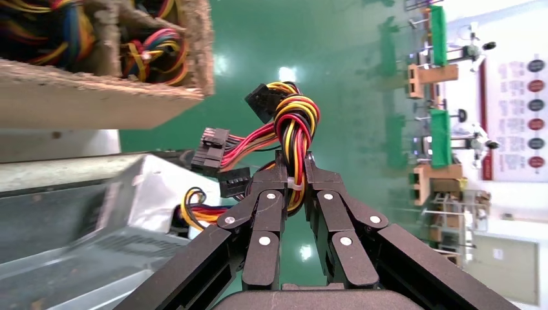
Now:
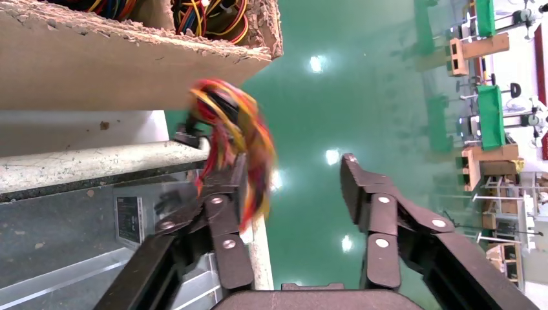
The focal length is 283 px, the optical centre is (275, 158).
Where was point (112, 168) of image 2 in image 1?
[60, 179]
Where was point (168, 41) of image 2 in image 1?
[111, 88]
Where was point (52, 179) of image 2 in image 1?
[2, 187]
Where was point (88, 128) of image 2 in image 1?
[40, 136]
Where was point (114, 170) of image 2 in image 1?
[61, 180]
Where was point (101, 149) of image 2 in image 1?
[51, 163]
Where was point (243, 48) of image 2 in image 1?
[178, 90]
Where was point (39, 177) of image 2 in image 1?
out of view
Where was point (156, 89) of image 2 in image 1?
[103, 116]
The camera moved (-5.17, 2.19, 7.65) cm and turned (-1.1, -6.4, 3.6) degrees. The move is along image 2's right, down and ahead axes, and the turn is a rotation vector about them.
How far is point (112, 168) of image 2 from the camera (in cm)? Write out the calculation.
In image 1: (60, 179)
Lens distortion: small
With the camera's turn undone = (60, 179) rotated by (1.1, 6.4, -3.6) degrees = (108, 184)
Parallax in y = 184 - 168 = 16 px
Pixels from centre = 184 - 158 = 26 px
Depth = (focal length * move down - pixels from centre * move ahead) / parallax = (283 * 2.19 - 26 * 7.65) / 16 = (619.77 - 198.9) / 16 = 420.87 / 16 = 26.3 cm
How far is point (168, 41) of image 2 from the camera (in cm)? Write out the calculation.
In image 1: (111, 88)
Lens distortion: small
With the camera's turn undone = (111, 88) rotated by (1.1, 6.4, -3.6) degrees = (146, 95)
Parallax in y = 95 - 41 = 54 px
Pixels from centre = 95 - 158 = -63 px
Depth = (focal length * move down - pixels from centre * move ahead) / parallax = (283 * 2.19 - (-63) * 7.65) / 54 = (619.77 - (-481.95)) / 54 = 1101.72 / 54 = 20.4 cm
